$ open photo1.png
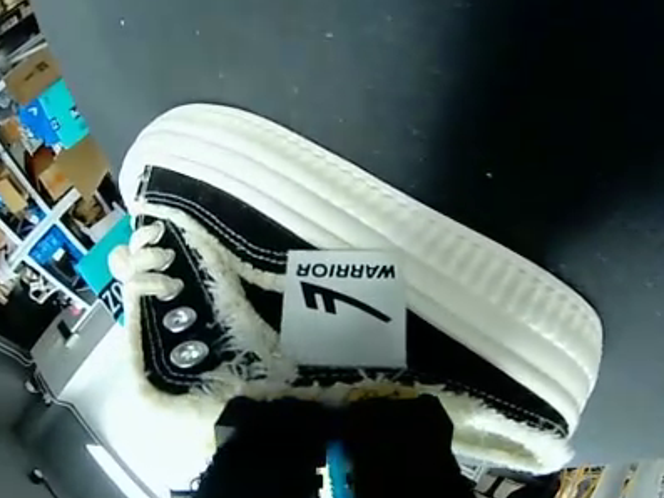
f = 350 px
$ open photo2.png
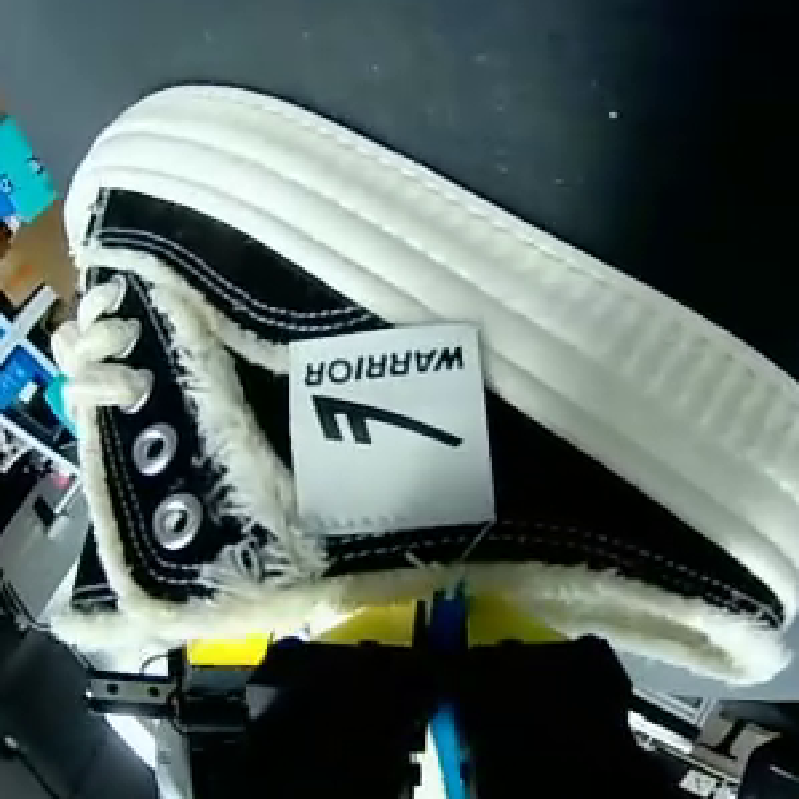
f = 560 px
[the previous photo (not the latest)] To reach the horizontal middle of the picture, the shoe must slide right.
